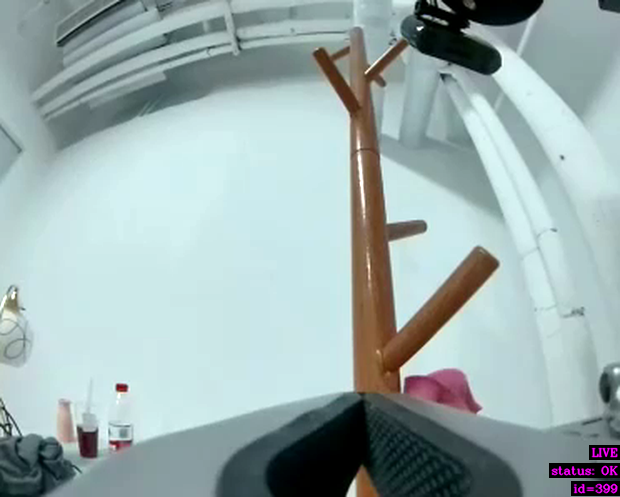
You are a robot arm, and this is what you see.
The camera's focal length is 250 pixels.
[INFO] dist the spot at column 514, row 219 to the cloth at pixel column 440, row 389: 43.0 centimeters
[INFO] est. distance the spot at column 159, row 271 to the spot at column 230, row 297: 26.9 centimeters
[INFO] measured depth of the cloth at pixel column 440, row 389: 13.0 centimeters
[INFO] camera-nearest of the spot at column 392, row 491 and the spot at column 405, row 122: the spot at column 392, row 491
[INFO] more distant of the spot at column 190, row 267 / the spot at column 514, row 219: the spot at column 190, row 267
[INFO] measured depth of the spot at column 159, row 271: 74.3 centimeters
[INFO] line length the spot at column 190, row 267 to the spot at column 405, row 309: 63.5 centimeters
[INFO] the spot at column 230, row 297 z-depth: 67.7 centimeters
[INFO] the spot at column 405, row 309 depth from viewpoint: 61.7 centimeters
